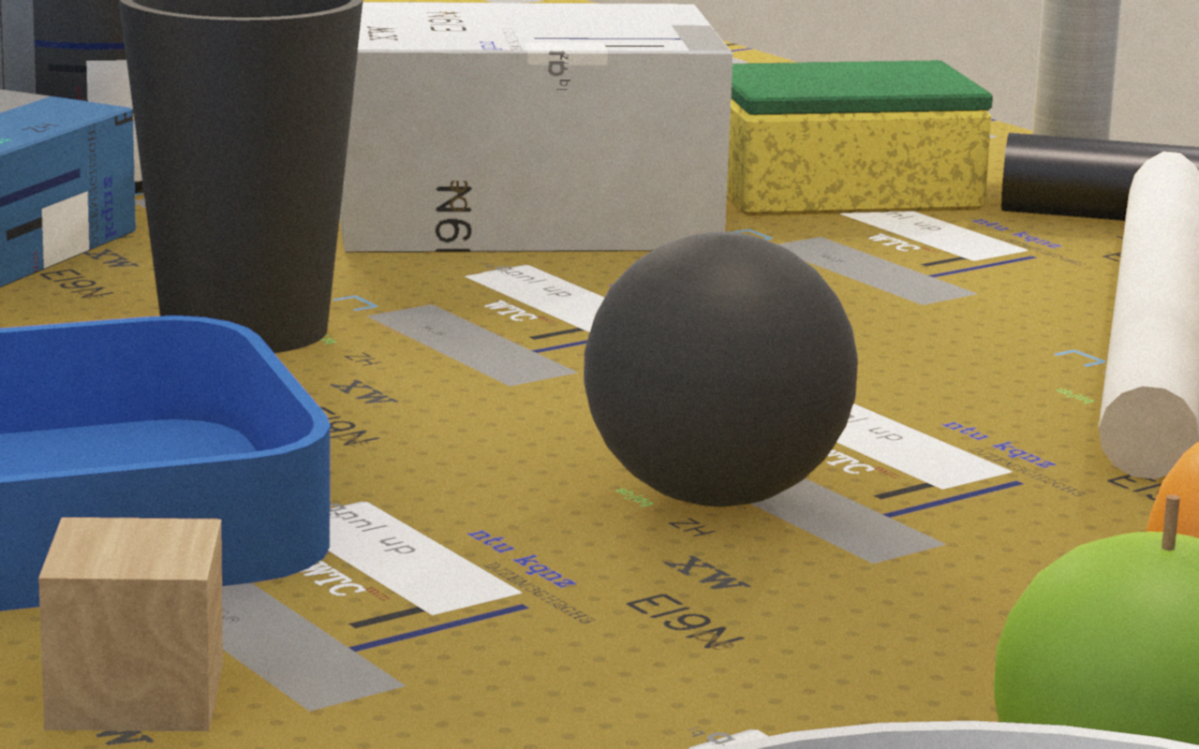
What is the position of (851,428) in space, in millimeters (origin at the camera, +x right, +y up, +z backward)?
(67, -14, -754)

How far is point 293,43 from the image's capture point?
766 mm

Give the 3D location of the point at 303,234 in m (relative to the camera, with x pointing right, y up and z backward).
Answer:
(-0.083, 0.039, -0.791)

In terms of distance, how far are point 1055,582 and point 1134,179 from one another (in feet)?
1.44

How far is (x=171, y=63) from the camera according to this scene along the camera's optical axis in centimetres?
76.7

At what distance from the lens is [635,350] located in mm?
665

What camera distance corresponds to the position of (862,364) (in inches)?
31.76

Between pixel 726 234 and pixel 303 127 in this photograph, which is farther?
pixel 303 127

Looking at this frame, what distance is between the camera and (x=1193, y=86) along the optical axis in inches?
146.97

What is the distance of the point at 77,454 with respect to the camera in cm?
70.9

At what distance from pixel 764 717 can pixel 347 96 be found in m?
0.28

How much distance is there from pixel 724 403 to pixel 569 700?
0.10m

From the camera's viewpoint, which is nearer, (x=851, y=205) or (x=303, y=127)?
(x=303, y=127)

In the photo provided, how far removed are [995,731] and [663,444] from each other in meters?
0.21

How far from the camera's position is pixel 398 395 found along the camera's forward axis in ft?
2.52

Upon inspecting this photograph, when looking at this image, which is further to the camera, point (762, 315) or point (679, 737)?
point (762, 315)

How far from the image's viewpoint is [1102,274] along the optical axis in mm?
902
